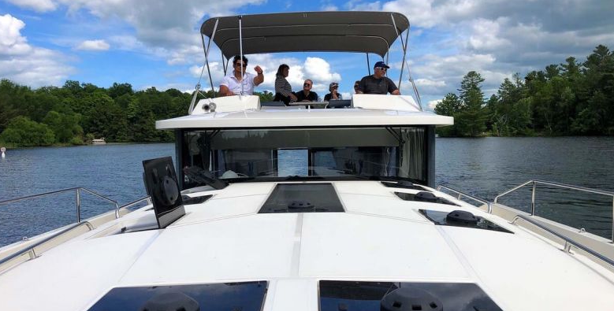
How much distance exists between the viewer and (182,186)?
515cm

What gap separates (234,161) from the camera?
517cm

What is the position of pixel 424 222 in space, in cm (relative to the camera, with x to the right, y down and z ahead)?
(83, 47, 312)

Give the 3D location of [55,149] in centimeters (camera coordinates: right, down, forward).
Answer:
(-3633, -92, 6394)

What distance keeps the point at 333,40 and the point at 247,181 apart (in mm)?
4170

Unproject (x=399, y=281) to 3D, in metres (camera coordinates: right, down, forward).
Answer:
(0.45, 0.61, 2.15)

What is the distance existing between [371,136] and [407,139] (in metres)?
0.45

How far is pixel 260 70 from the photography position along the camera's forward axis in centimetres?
717

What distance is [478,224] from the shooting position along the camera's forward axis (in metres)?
3.21

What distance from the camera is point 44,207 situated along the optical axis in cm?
1492

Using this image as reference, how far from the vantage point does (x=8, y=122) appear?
76.6 metres

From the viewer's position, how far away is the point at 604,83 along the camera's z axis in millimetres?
70927

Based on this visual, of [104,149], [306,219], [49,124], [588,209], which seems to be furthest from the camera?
[49,124]

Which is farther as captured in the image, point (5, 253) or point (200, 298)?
point (5, 253)

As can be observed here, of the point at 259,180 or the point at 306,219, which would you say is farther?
the point at 259,180

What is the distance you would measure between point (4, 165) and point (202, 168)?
3781cm

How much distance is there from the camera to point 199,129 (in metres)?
5.08

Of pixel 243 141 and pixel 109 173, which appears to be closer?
pixel 243 141

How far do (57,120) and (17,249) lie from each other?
280ft

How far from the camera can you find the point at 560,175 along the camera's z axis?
863 inches

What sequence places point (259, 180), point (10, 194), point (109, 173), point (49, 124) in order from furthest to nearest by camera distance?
point (49, 124), point (109, 173), point (10, 194), point (259, 180)

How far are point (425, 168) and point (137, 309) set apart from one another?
406cm

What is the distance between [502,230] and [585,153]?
35.5 metres
